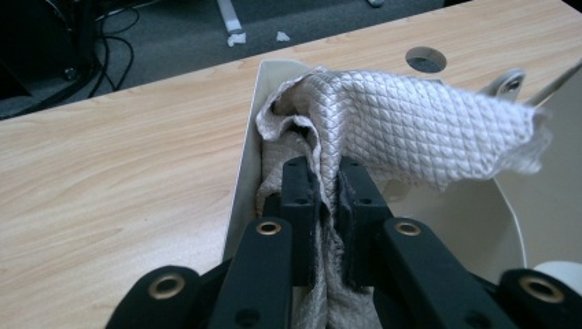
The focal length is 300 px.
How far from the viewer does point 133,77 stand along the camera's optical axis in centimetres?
126.6

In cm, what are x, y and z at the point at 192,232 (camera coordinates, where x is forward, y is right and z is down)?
(25.8, -8.5, 5.9)

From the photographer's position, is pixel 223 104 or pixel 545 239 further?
pixel 223 104

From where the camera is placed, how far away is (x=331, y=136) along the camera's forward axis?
9.7 cm

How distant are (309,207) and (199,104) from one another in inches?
11.41

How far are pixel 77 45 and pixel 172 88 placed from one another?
120.0 centimetres

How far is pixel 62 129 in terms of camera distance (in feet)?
1.046

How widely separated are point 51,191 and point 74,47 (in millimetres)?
1217

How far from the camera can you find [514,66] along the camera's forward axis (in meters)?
0.358

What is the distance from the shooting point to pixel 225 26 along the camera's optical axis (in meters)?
1.433

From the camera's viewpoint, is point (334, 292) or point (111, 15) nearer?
point (334, 292)

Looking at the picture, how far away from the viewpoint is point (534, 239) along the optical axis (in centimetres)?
24.7

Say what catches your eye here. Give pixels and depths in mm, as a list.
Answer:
- grey quilted cloth (413, 124): 96 mm

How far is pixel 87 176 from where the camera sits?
11.36 inches

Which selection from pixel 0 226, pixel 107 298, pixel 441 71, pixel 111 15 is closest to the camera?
pixel 107 298

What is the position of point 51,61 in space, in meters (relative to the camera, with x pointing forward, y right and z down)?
(1.152, -0.935, -0.406)

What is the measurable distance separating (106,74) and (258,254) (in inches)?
59.42

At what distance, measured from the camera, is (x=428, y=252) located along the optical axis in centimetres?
6.3
